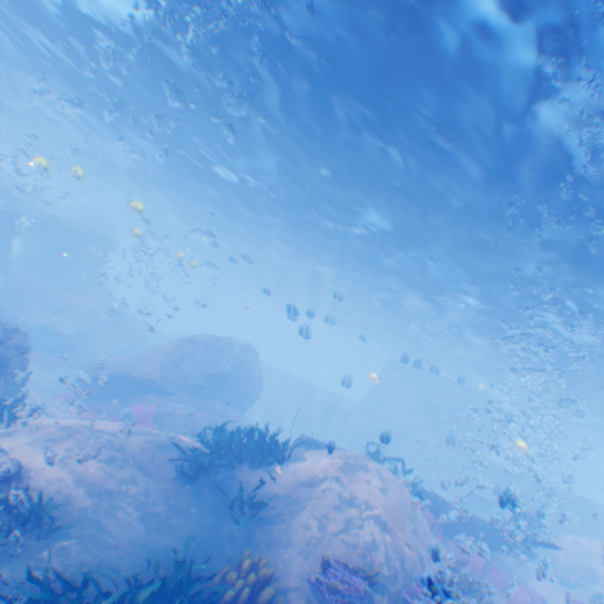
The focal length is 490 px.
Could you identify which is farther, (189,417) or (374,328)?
(374,328)

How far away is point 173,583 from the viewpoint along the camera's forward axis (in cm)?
784

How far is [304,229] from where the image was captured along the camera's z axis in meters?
27.1

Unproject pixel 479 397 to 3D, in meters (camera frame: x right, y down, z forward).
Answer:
(14.20, 7.70, 37.84)

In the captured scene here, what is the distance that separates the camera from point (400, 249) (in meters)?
23.1

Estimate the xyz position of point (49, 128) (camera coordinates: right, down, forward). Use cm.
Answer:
(-1546, -1060, 3238)

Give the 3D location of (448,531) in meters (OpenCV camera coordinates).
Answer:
(5.31, 8.30, 16.80)

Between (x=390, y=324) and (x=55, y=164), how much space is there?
97.3ft

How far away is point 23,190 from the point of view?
31.6 meters

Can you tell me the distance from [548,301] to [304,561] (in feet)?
52.4

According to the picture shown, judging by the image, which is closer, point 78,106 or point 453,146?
point 453,146

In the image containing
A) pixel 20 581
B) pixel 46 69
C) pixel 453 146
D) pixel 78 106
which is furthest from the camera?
pixel 78 106

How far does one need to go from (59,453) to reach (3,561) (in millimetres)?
2968

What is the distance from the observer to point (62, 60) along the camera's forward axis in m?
21.9

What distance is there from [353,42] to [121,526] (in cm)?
1198

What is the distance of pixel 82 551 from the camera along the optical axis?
847 centimetres

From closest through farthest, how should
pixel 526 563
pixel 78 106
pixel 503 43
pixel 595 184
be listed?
pixel 503 43
pixel 595 184
pixel 526 563
pixel 78 106

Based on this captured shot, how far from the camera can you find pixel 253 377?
92.3ft

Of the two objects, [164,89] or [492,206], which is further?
[164,89]

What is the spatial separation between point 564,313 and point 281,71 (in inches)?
600

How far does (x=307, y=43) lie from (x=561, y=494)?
3270 cm

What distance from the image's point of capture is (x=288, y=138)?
18477 millimetres

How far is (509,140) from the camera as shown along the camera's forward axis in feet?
41.7
